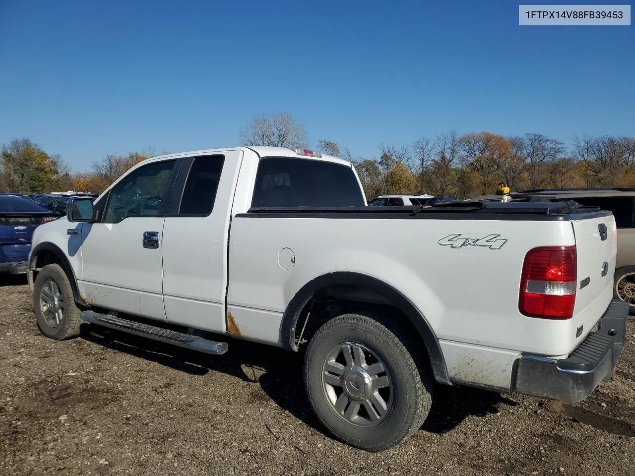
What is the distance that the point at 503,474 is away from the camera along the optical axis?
296 centimetres

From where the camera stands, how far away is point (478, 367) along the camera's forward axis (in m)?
2.72

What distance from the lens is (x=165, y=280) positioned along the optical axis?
4168mm

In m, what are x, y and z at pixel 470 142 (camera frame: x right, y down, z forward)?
(17.62, -11.03, 56.88)

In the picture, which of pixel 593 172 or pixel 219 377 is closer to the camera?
pixel 219 377

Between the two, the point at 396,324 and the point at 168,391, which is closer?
the point at 396,324

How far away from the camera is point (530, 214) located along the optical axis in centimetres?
261

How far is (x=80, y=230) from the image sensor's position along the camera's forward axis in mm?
5027

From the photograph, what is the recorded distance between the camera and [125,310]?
15.2 feet

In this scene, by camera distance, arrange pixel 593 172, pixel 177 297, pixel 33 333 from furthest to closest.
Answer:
1. pixel 593 172
2. pixel 33 333
3. pixel 177 297

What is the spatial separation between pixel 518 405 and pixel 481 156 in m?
52.7

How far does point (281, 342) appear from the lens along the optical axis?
3.52 meters

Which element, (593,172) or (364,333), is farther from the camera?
(593,172)

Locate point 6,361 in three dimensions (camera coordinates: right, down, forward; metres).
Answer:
(-3.07, 1.21, 4.85)

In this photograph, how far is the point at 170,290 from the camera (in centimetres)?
414

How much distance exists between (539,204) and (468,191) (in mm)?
35171

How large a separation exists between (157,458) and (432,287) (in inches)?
80.2

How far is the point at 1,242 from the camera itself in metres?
8.06

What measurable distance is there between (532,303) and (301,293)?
1.45 metres

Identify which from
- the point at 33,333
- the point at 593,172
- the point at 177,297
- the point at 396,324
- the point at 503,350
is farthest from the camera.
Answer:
the point at 593,172

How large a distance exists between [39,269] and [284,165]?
3.31 m

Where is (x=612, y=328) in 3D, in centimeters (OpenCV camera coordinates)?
(199, 61, 332)

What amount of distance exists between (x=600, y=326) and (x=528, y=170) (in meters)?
53.0
